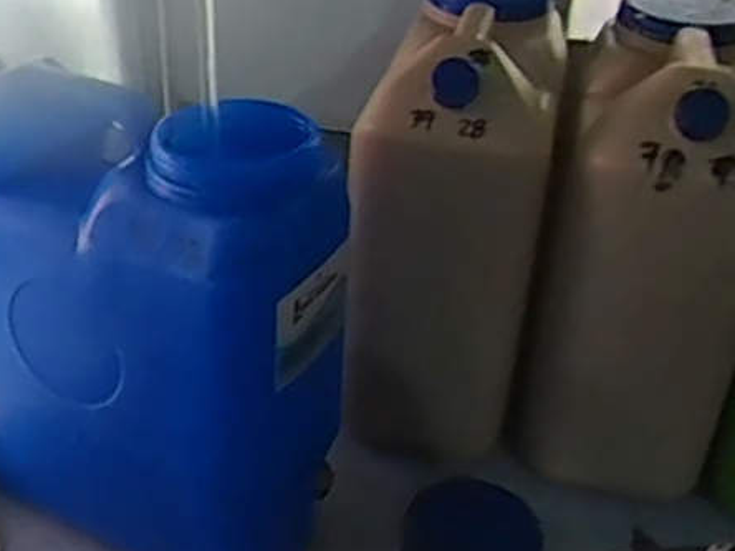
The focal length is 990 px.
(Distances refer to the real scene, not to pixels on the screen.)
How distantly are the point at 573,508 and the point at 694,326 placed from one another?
7.64 inches

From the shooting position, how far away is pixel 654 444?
0.94m

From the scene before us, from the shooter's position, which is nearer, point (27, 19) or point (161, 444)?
point (161, 444)

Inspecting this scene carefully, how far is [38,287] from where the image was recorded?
27.98 inches

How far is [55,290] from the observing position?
70.6 centimetres

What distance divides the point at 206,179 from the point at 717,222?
1.333 ft

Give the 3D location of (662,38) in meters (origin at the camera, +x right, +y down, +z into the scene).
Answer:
(0.266, -0.214, 0.909)

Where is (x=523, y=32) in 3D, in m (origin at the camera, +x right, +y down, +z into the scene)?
(0.142, -0.221, 0.909)

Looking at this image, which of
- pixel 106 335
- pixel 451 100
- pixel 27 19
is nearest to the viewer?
pixel 106 335

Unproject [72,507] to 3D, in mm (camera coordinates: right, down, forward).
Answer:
(-247, 194, 822)

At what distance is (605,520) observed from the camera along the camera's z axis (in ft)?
2.95

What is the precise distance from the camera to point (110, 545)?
84.2 centimetres

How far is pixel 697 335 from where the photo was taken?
0.88m

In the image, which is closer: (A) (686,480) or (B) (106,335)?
(B) (106,335)

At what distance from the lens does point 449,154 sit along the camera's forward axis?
0.80 m

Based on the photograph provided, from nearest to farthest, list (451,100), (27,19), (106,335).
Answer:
(106,335) < (451,100) < (27,19)

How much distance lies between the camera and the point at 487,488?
35.81 inches

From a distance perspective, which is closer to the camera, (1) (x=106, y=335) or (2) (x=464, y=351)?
(1) (x=106, y=335)

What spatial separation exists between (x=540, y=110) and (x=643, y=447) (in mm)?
336

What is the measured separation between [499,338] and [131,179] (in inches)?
15.60

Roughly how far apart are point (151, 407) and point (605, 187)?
391mm

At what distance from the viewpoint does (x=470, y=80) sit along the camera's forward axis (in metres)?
0.79

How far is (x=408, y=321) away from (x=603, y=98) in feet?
0.88
